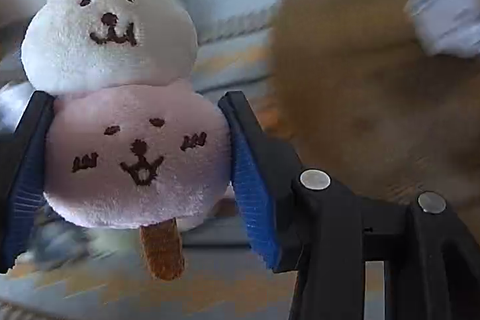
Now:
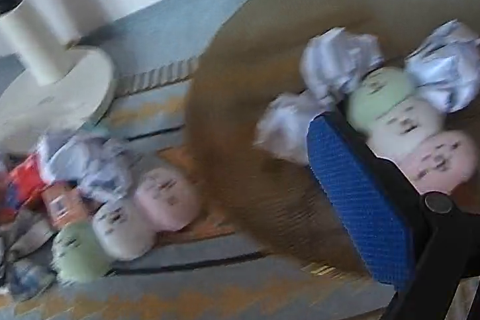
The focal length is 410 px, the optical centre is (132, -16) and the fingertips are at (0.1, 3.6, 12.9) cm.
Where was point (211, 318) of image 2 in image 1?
[270, 313]
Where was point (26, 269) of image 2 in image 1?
[56, 234]
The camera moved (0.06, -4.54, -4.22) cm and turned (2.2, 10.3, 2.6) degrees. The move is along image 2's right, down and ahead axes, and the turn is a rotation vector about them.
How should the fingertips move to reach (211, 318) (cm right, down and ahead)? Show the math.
Same point in image 1: (270, 313)
Lens distortion: too large to triangulate
Estimated depth ≈ 18.2 cm
Right of the camera ≈ 4.7 cm
Down from the camera ≈ 20.1 cm
Offset = (right, down, depth) - fingertips = (4.7, 20.1, 18.2) - (0.1, 3.6, 12.9) = (4.6, 16.5, 5.3) cm
Would closing now pinch that exact spot? no
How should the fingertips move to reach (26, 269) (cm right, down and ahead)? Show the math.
Same point in image 1: (56, 234)
Lens distortion: too large to triangulate
Estimated depth ≈ 25.8 cm
Right of the camera ≈ -8.4 cm
Down from the camera ≈ 22.5 cm
Offset = (right, down, depth) - fingertips = (-8.4, 22.5, 25.8) - (0.1, 3.6, 12.9) = (-8.5, 18.9, 12.9) cm
Would closing now pinch that exact spot? no
